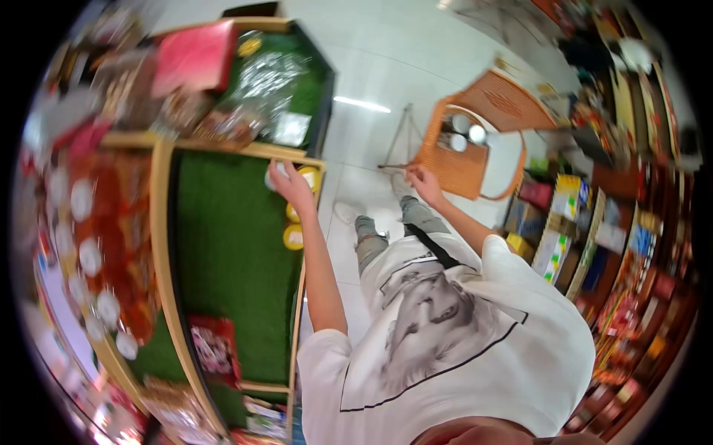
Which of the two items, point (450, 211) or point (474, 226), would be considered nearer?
point (474, 226)

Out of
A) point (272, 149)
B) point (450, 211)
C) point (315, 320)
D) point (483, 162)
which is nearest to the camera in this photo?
point (315, 320)

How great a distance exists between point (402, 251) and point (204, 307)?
0.847 metres

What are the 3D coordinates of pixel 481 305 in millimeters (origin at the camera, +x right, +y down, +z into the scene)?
(149, 103, 243)

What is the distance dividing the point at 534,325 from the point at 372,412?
0.217 metres

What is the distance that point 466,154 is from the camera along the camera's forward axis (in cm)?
100.8

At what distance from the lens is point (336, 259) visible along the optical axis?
4.834 feet

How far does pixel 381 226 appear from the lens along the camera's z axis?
1.393m

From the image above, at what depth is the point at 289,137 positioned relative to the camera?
29.07 inches

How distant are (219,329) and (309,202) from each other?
802mm

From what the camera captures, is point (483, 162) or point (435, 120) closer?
point (435, 120)

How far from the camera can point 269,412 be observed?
3.156 ft

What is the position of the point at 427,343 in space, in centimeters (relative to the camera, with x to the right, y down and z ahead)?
(8.5, 15.6, 25.7)

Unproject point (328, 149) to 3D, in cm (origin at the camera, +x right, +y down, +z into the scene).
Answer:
(-19.8, -43.4, 127.8)

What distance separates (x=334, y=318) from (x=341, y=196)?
1016 millimetres

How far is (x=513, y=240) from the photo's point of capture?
143.1cm

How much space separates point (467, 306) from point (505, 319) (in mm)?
62

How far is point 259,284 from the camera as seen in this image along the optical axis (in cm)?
81.9

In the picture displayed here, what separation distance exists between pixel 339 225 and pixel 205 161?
3.017ft

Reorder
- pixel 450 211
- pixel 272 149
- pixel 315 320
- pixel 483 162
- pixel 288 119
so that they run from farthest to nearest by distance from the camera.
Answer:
pixel 483 162 → pixel 288 119 → pixel 272 149 → pixel 450 211 → pixel 315 320

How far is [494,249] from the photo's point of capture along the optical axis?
0.336m

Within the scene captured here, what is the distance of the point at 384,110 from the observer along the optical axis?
2643 millimetres
